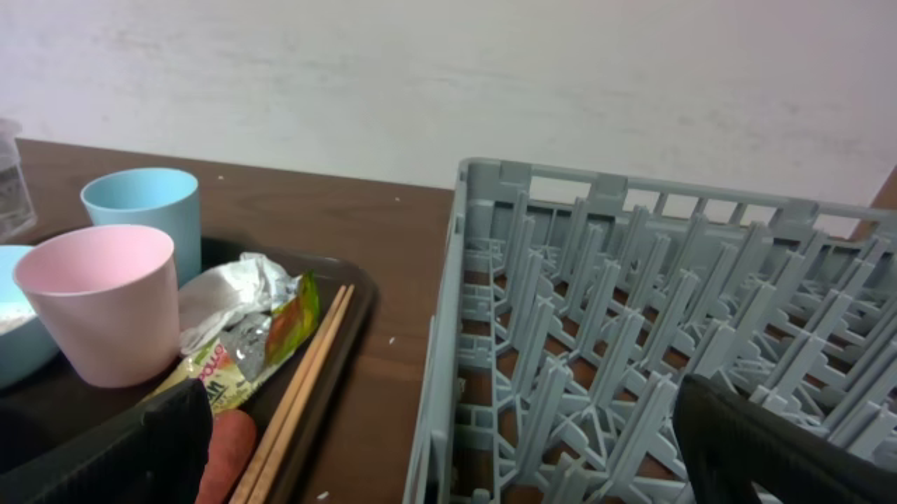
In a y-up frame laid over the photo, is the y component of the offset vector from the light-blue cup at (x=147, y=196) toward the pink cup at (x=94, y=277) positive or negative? Negative.
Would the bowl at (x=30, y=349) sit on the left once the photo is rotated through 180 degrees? No.
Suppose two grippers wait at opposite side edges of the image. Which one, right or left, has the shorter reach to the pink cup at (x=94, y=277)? Left.
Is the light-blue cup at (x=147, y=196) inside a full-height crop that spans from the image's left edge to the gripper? Yes.
